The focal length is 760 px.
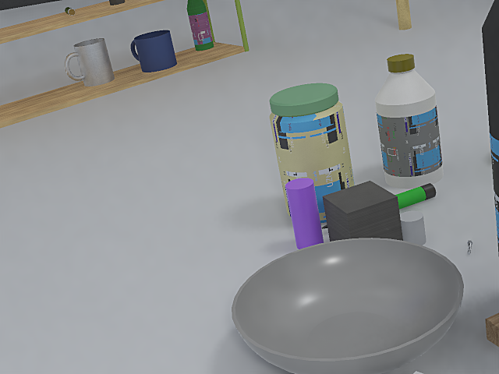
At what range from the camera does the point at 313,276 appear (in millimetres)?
685

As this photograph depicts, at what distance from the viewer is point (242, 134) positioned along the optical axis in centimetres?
119.2

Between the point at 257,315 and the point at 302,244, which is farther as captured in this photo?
the point at 302,244

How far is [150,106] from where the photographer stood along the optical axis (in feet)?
4.807

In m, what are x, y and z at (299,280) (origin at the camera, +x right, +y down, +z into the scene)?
(0.044, 0.084, 0.681)

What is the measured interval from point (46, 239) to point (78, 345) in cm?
27.8

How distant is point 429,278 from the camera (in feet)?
2.095

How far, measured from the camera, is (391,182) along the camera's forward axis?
2.940 ft

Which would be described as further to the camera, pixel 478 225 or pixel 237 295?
pixel 478 225

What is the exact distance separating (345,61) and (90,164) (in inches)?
22.71

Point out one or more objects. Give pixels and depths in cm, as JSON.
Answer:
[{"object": "bottle", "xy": [408, 126], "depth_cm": 85.2}, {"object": "cylinder", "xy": [413, 227], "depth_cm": 74.2}]

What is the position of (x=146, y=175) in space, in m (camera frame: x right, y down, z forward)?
(-0.149, -0.016, 1.098)

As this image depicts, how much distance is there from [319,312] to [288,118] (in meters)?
0.227

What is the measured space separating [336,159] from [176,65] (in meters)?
0.974

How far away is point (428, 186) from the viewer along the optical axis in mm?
839

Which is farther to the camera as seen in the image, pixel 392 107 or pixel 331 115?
pixel 392 107

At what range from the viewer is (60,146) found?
1.322 m

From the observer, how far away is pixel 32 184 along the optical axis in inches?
45.67
